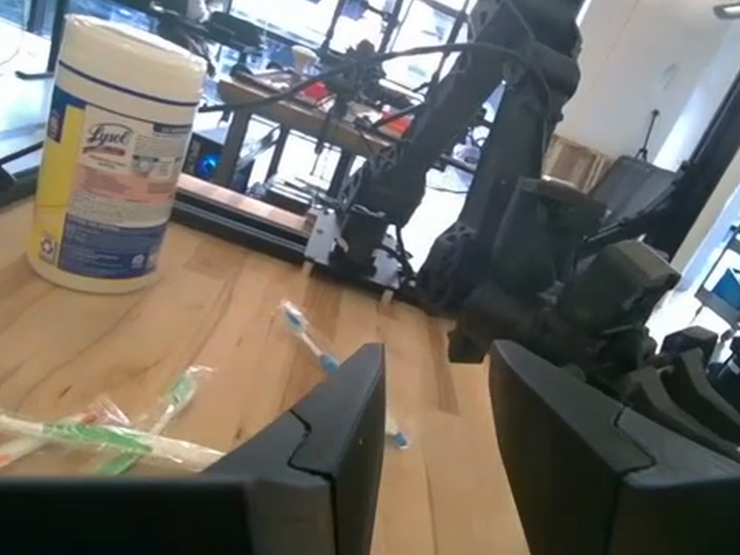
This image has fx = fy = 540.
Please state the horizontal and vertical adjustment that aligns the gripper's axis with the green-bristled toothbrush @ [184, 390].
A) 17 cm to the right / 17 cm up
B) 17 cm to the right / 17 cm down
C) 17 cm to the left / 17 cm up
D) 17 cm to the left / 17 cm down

D) 17 cm to the left / 17 cm down

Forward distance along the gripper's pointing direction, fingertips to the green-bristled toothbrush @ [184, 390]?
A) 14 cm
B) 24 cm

B) 24 cm

